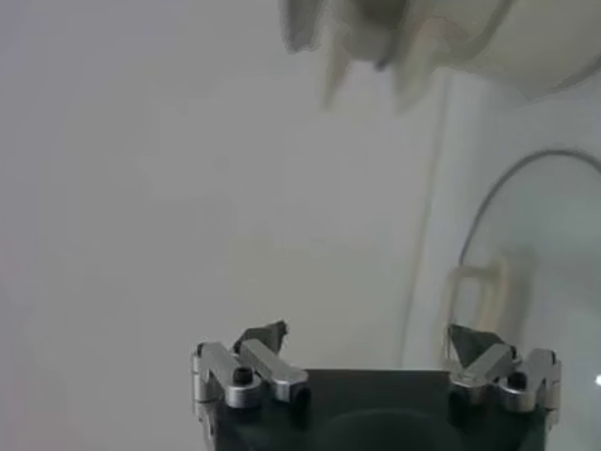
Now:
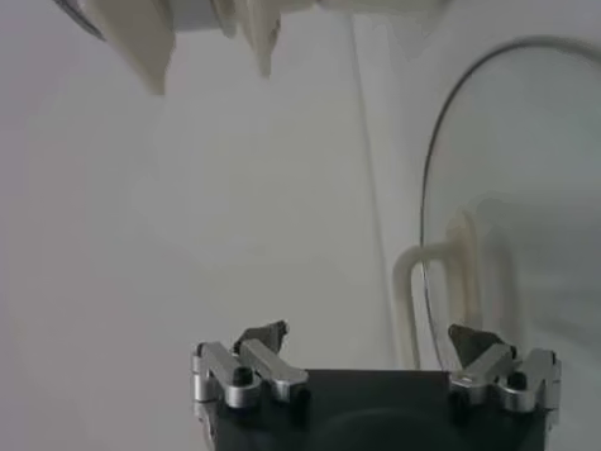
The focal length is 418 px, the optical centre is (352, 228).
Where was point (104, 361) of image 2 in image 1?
[177, 267]
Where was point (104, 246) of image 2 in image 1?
[199, 176]
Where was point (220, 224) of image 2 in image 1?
[296, 185]
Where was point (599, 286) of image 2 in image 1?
[579, 329]
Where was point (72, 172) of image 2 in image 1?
[189, 109]
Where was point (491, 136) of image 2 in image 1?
[541, 202]
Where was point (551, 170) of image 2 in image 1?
[574, 244]
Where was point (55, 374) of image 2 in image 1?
[137, 266]
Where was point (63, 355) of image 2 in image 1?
[147, 253]
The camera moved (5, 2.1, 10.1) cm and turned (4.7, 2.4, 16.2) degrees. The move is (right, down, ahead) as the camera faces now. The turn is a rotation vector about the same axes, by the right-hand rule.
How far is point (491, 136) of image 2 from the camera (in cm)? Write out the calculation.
Match in image 1: (541, 202)
Lens distortion: small
With the camera's turn undone = (541, 202) rotated by (-4.7, -2.4, -16.2) degrees = (510, 188)
Shift in y = 188 - 136 = 52 px
Pixels from centre = 188 - 228 = -40 px
Depth = (focal length * move down - pixels from centre * move ahead) / shift = (418 * 2.1 - (-40) * 10.1) / 52 = (877.8 - (-404)) / 52 = 1281.8 / 52 = 24.6 cm
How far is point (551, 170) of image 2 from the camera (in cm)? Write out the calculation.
Match in image 1: (574, 244)
Lens distortion: small
With the camera's turn undone = (574, 244) rotated by (-4.7, -2.4, -16.2) degrees = (553, 218)
Shift in y = 218 - 170 = 48 px
Pixels from centre = 218 - 228 = -10 px
Depth = (focal length * move down - pixels from centre * move ahead) / shift = (418 * 2.1 - (-10) * 10.1) / 48 = (877.8 - (-101)) / 48 = 978.8 / 48 = 20.4 cm
